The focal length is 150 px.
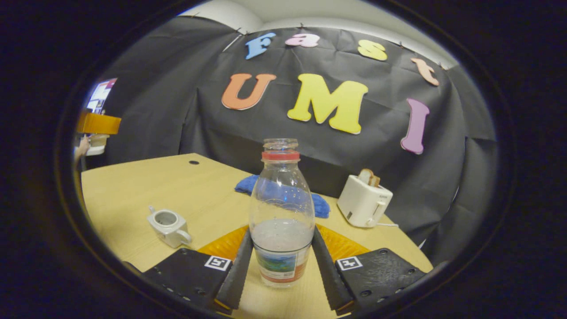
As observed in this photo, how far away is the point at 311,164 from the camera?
66.7 centimetres

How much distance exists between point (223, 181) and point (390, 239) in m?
0.692

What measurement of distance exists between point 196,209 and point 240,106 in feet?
2.381

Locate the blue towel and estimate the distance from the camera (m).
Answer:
[322, 205], 0.484 m

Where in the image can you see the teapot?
(168, 227)

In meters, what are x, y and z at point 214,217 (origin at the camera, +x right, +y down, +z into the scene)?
(-0.179, 0.156, 0.304)

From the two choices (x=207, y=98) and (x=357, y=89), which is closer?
(x=357, y=89)

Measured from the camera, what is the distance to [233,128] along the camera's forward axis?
79.3 cm

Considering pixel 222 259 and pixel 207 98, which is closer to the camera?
pixel 222 259

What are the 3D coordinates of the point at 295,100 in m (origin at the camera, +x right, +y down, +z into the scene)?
(0.056, -0.373, 0.683)

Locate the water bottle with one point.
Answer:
(281, 212)

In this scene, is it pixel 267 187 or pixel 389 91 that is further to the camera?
pixel 389 91

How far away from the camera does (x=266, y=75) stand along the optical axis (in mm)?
754

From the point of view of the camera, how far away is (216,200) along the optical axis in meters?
0.387

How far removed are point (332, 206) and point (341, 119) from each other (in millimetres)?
449

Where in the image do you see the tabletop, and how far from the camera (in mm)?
[186,186], 415 mm

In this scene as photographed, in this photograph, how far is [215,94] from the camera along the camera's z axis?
86.0cm

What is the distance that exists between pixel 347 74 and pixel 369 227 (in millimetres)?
834

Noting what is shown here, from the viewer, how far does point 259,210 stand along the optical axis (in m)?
0.102

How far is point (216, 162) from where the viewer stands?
0.830m

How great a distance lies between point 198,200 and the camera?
35.9cm
